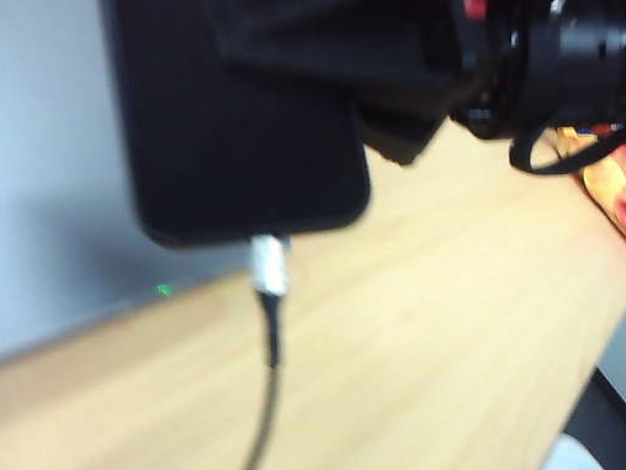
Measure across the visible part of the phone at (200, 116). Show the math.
Real size ≈ 6.9 cm
Endpoints: (125, 130), (341, 93)
Apparent size = √((341 - 125)² + (130 - 93)²) = 219 px
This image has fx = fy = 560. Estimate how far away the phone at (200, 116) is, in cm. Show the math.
Distance = focal length × real size / apparent size = 560 × 6.9 / 219 = 17.6 cm
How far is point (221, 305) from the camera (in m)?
0.283
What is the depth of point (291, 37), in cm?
18.0
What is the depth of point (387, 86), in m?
0.188
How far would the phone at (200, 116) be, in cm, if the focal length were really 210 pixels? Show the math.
Distance = focal length × real size / apparent size = 210 × 6.9 / 219 = 6.6 cm
